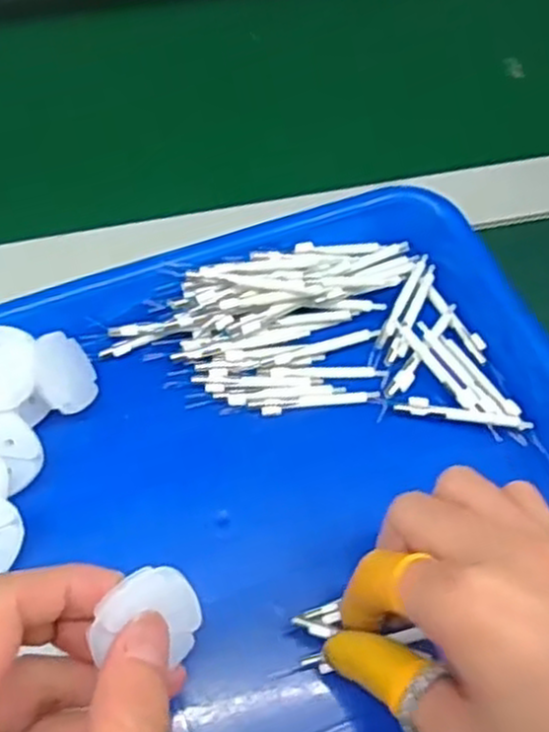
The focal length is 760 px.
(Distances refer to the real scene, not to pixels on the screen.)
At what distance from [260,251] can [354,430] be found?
0.094m

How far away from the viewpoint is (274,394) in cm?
34.5

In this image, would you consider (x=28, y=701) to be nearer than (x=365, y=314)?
Yes

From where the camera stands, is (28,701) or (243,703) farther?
(243,703)

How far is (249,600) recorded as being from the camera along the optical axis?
0.996 feet

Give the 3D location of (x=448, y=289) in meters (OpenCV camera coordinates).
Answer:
(0.085, -0.036, 0.384)

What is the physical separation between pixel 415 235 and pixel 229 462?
0.152 m

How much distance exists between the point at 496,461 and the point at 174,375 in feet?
0.491

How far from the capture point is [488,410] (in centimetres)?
35.3

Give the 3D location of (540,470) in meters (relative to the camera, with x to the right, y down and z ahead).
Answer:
(0.117, 0.047, 0.347)

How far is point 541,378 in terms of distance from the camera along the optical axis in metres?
0.352

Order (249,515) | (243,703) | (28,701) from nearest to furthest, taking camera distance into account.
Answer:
1. (28,701)
2. (243,703)
3. (249,515)

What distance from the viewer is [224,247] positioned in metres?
0.358

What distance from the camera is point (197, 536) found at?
1.023 ft

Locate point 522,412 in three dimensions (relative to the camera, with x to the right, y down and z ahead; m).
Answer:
(0.111, 0.022, 0.353)

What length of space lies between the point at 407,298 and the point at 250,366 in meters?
0.086

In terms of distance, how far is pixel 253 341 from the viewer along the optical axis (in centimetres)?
35.3

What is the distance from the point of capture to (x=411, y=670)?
0.255 meters

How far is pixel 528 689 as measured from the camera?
0.212 metres

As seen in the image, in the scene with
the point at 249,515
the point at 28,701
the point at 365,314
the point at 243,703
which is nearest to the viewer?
the point at 28,701

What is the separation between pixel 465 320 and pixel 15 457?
219mm

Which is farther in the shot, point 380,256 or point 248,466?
point 380,256

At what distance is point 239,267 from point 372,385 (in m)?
0.082
